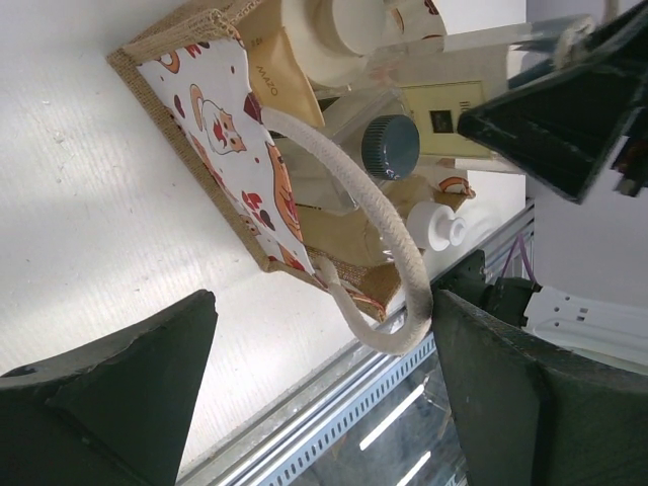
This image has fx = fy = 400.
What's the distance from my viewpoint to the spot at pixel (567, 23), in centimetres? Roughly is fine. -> Close to 20 cm.
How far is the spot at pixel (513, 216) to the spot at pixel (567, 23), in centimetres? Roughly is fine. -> Somewhere around 57 cm.
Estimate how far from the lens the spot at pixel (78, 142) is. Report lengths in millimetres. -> Around 266 mm.
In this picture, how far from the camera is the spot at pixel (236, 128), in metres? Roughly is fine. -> Roughly 0.21 m from the viewpoint.
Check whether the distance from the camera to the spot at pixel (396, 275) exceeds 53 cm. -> no
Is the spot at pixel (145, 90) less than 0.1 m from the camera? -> no
